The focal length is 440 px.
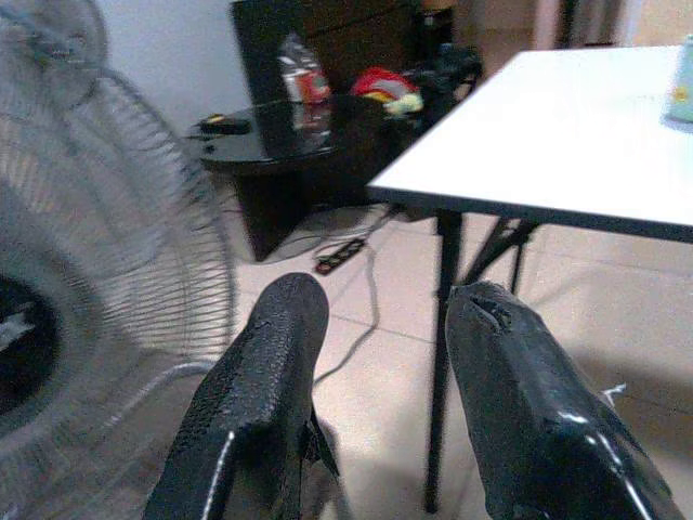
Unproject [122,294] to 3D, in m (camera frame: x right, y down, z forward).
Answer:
(-0.171, 0.026, 0.330)

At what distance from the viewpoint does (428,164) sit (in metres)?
0.457

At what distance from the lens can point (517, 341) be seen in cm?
6.9

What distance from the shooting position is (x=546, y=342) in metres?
0.068

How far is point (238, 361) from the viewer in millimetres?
67

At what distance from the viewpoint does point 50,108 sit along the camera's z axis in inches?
11.24

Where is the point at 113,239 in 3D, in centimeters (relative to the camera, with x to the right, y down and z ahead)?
(-17.3, -1.5, 32.0)

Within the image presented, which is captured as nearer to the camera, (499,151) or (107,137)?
(107,137)

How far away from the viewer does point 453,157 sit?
46.3 cm

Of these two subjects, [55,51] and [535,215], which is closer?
[55,51]

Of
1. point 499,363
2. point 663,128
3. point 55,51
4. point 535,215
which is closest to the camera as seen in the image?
point 499,363

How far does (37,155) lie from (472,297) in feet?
1.015

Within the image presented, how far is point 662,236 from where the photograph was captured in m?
0.314

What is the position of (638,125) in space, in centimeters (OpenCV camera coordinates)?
(31.1, -14.6, 47.5)

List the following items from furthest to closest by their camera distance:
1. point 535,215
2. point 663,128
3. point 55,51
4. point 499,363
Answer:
1. point 663,128
2. point 535,215
3. point 55,51
4. point 499,363

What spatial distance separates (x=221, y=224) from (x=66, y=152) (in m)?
0.118

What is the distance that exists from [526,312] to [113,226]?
318mm

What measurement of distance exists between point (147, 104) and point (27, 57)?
2.81 inches

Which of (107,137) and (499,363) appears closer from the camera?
(499,363)

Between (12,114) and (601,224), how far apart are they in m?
0.409

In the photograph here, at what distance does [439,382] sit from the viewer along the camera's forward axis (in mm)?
613

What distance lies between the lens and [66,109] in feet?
0.956

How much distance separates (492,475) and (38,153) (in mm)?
326
